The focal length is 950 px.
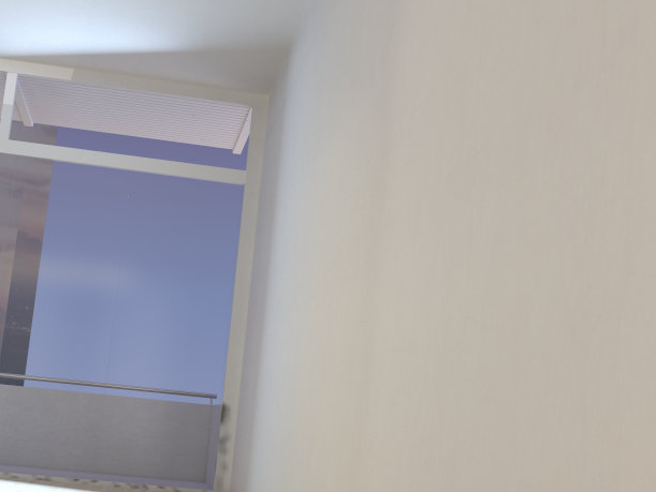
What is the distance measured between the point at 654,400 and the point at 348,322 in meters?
2.58

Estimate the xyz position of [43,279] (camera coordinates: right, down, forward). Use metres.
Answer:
(-2.44, 0.28, 8.04)

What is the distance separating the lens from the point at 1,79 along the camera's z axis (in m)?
8.56

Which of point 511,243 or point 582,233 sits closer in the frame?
point 582,233

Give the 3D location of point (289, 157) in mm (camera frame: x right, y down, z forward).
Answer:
(-278, -635, 6832)

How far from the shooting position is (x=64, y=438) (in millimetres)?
7844

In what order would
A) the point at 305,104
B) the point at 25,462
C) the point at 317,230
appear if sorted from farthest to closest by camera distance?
the point at 25,462
the point at 305,104
the point at 317,230

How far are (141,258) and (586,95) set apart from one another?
6475 millimetres

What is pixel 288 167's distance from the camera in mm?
6819

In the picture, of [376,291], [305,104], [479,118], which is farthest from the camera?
[305,104]

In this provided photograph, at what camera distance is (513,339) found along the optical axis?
2.38m

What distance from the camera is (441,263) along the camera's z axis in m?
3.03

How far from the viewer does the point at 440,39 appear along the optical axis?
3.37 metres

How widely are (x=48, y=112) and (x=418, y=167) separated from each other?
676 centimetres

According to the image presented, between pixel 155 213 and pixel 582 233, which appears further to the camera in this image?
pixel 155 213

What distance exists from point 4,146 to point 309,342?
4.27 metres

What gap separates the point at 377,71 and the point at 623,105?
94.6 inches

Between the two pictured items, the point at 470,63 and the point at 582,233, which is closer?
the point at 582,233

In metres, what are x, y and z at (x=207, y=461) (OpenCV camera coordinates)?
(-1.03, 1.85, 8.05)

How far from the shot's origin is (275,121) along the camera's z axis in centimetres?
794

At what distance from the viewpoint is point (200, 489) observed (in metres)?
8.01

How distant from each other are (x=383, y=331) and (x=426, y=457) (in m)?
0.77

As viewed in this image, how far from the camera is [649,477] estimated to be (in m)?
1.71
